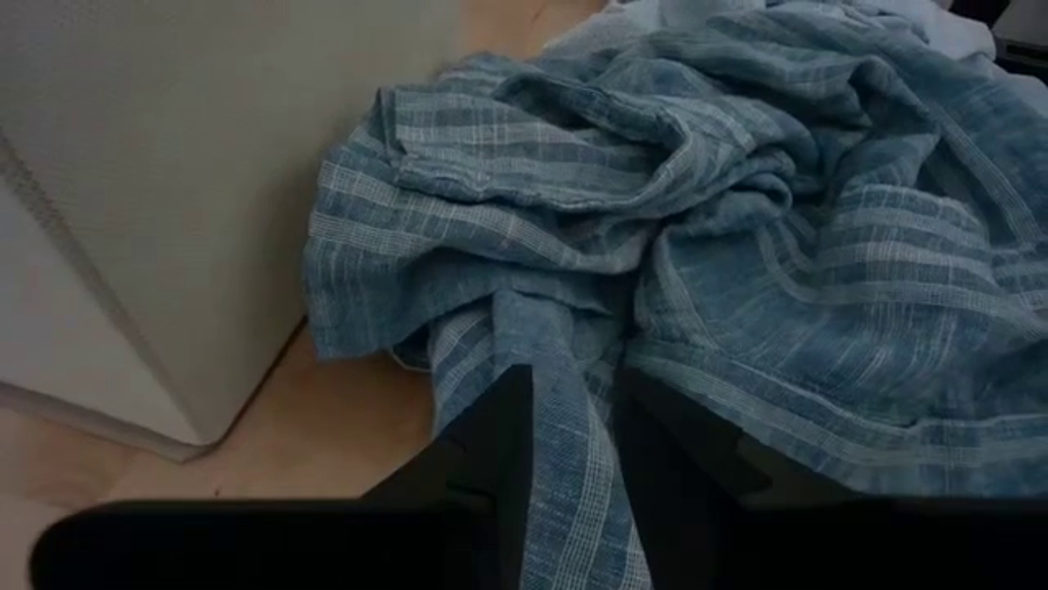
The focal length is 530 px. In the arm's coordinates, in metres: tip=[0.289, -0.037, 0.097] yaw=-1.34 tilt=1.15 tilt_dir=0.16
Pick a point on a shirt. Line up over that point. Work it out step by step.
Shirt: at (573, 410)
Spot straight below the gripper: (551, 459)
Error right in the image: about 0.005 m
Error up in the image: about 0.011 m
Image right, in the arm's axes = (cos(yaw), sin(yaw)) = (cos(-1.34), sin(-1.34)) = (0.229, -0.973)
Image up, in the arm's axes = (-sin(yaw), cos(yaw)) = (0.973, 0.229)
Move = error right * image right + error up * image up = 0.005 * (0.229, -0.973) + 0.011 * (0.973, 0.229) = (0.012, -0.002) m
Goal = tip + move = (0.289, -0.037) + (0.012, -0.002) = (0.301, -0.039) m
Length of the move = sqrt(0.012^2 + (-0.002)^2) = 0.012 m
Lined up before the move (within 0.02 m)? 0.012 < 0.02, so yes
